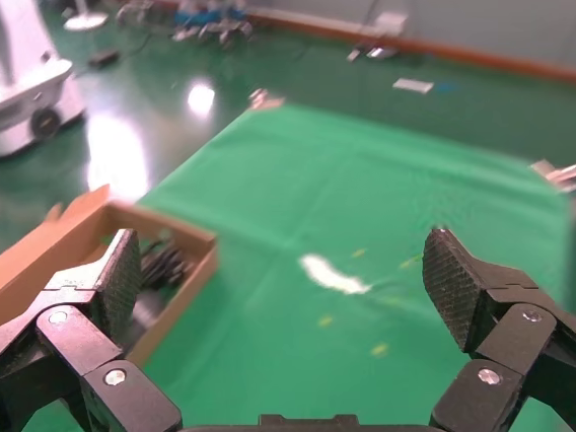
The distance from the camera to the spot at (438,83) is 2.94 metres.
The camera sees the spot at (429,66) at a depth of 3.13 metres.
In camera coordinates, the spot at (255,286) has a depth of 0.57 metres.
